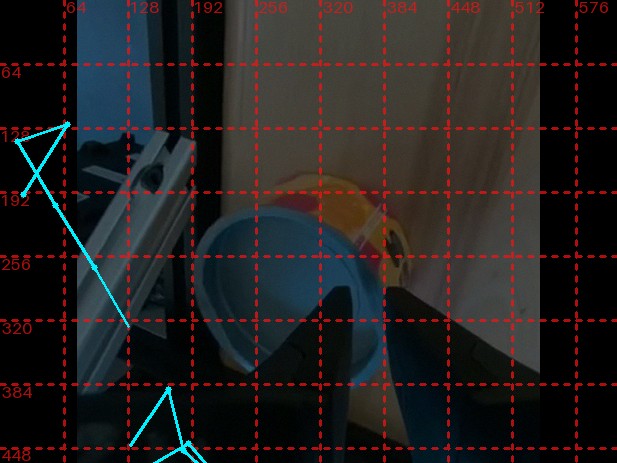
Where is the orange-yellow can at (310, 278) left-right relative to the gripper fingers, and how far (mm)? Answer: Left by 18 millimeters
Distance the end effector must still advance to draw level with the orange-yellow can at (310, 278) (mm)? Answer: 19 millimeters
